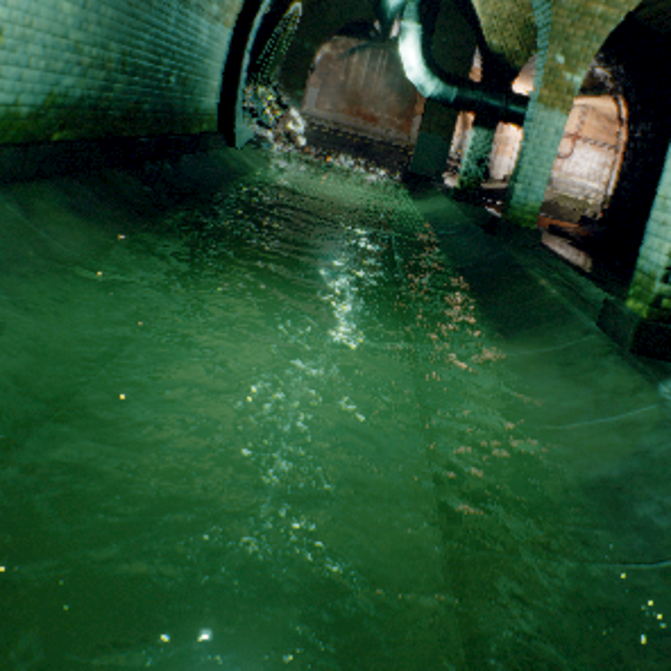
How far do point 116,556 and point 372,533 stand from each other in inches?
36.7

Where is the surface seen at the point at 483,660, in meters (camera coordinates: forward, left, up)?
(2.19, -0.44, -0.92)

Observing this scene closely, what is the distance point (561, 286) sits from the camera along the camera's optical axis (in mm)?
6769

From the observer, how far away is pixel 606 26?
8523mm

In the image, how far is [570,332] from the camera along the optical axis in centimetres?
525

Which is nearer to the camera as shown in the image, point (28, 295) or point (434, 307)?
point (28, 295)

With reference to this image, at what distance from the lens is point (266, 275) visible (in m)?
6.51

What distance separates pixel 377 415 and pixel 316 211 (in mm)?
7562

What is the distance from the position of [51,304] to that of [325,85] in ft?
101

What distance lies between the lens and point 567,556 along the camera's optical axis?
2.75 metres

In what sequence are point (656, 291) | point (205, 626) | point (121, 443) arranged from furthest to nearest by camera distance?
point (656, 291)
point (121, 443)
point (205, 626)

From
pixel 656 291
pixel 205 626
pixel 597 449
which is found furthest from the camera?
pixel 656 291

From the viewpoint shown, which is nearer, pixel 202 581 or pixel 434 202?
pixel 202 581

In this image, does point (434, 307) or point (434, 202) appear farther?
point (434, 202)

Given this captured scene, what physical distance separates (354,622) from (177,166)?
7.57m

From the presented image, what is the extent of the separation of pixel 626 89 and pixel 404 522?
59.3 ft

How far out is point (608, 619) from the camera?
2.41m

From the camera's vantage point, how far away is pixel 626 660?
2.24 m

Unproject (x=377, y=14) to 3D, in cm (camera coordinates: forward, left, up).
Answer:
(1696, -106, 792)

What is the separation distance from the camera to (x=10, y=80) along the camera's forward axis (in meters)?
5.14

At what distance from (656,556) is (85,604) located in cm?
196

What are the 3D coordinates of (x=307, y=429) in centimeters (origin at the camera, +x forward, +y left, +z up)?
(369, 11, -43)

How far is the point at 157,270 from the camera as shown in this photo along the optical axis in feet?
17.4
